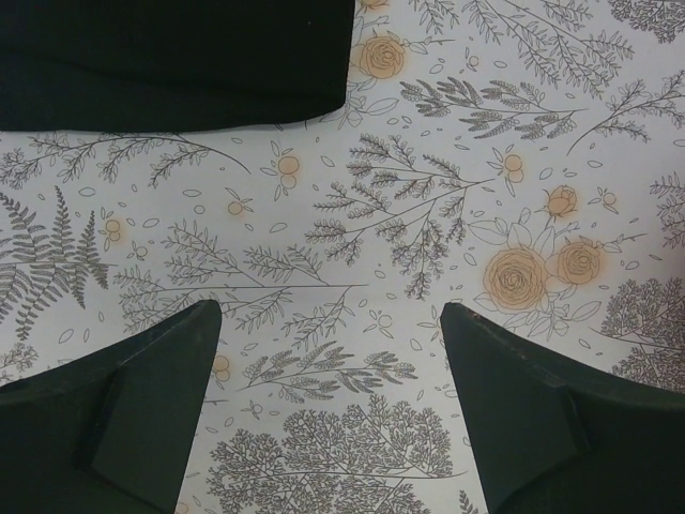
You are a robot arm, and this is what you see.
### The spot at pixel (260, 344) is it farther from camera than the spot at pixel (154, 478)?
Yes

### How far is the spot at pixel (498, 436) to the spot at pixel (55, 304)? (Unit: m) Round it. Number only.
0.27

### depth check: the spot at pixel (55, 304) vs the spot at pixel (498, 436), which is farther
spot at pixel (55, 304)

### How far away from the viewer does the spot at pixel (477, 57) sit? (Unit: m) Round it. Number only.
0.26

